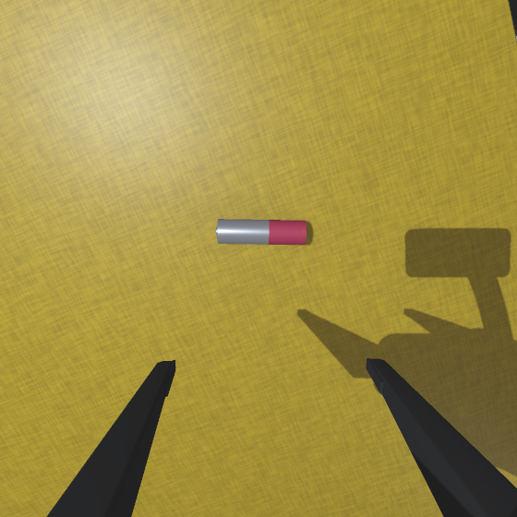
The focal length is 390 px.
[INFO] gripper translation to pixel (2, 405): 8.6 inches left, then 5.3 inches down, then 6.6 inches forward
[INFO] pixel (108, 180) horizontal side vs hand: Left
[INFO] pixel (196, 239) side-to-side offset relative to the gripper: 1.8 inches left
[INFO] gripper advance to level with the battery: 5.8 inches
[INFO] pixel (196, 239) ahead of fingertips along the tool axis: 6.6 inches
